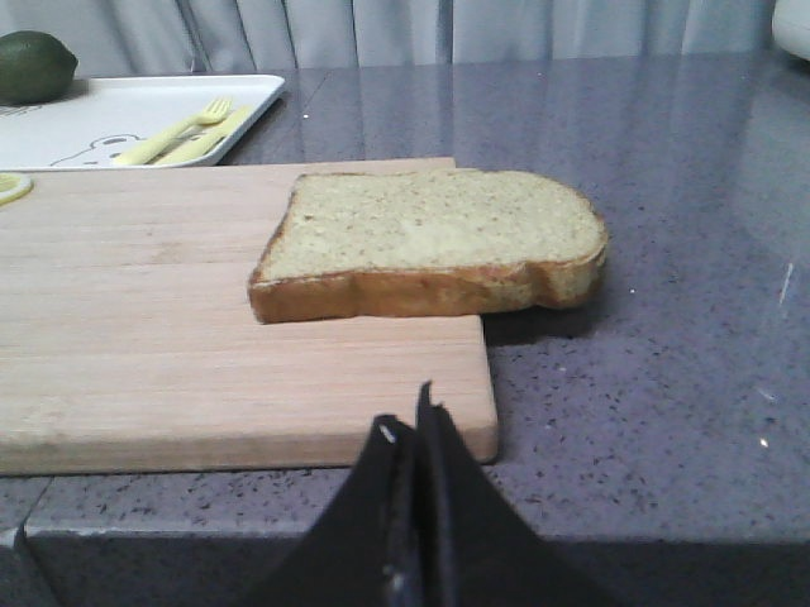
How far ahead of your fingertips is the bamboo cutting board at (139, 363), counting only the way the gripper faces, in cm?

approximately 10.1cm

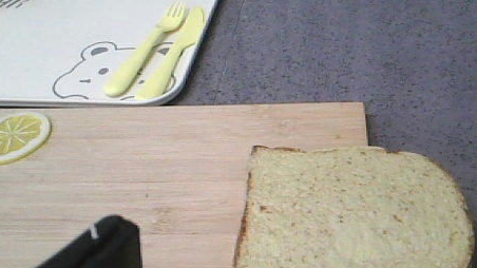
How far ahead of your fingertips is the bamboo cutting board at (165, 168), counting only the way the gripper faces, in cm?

approximately 24.8cm

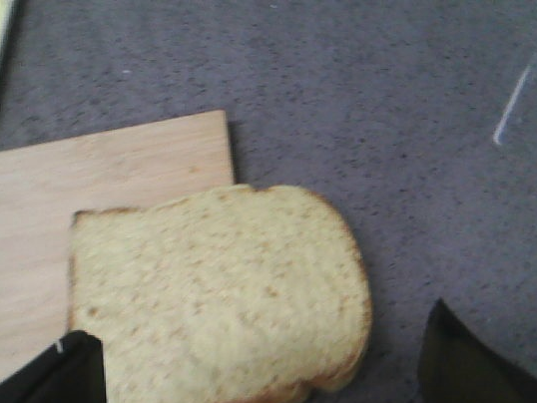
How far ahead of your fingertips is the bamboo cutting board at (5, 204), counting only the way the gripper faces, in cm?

approximately 18.2cm

